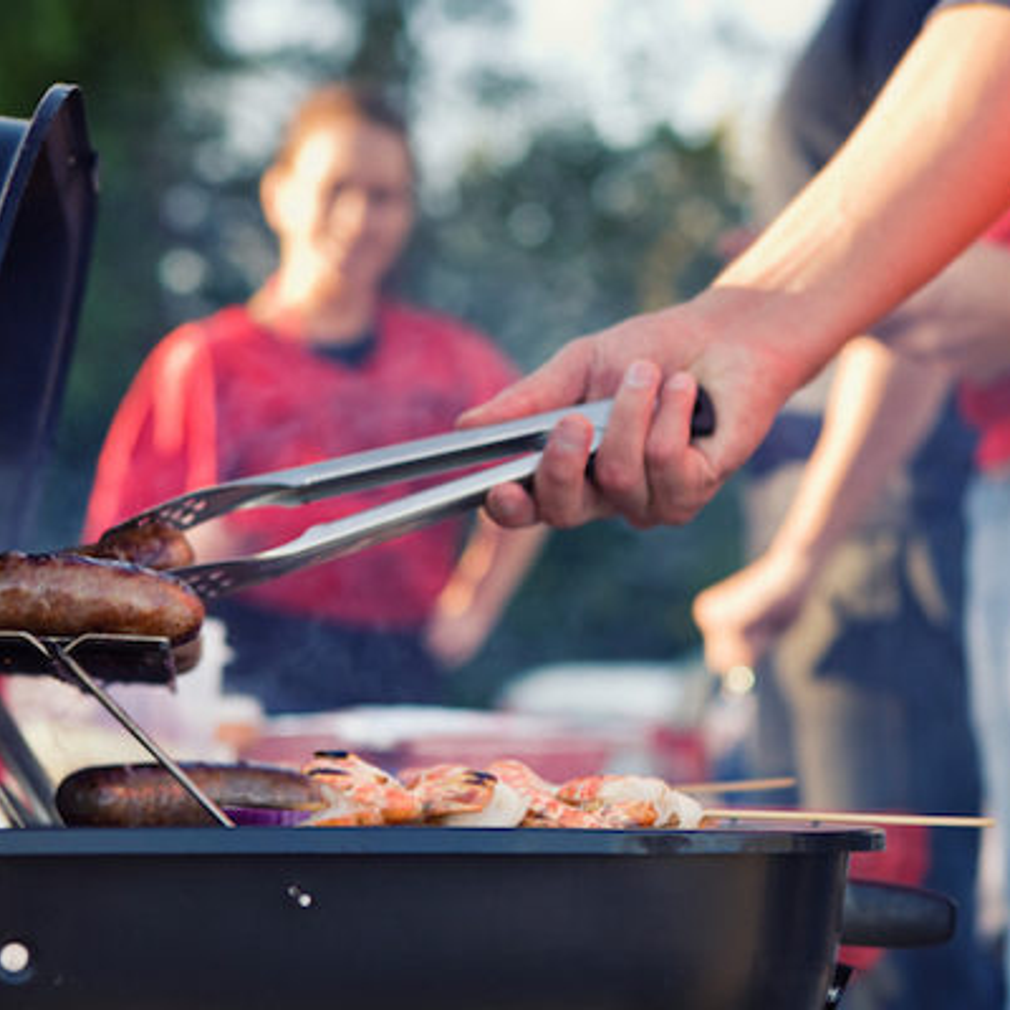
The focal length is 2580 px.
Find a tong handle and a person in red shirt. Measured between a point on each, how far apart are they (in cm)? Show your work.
Tong handle: pixel (385, 465), depth: about 123.4 cm
Person in red shirt: pixel (324, 410), depth: about 278.9 cm
Offset in the image plane: about 20.3 cm
Depth offset = 278.9 - 123.4 = 155.5 cm
Total distance = sqrt(offset in the image plane^2 + depth offset^2) = sqrt(20.3^2 + 155.5^2) = 156.8 cm
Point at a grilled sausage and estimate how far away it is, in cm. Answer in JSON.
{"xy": [49, 597], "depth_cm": 115.8}
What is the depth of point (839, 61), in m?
2.15
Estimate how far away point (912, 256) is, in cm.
132.2
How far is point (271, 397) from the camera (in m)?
2.76
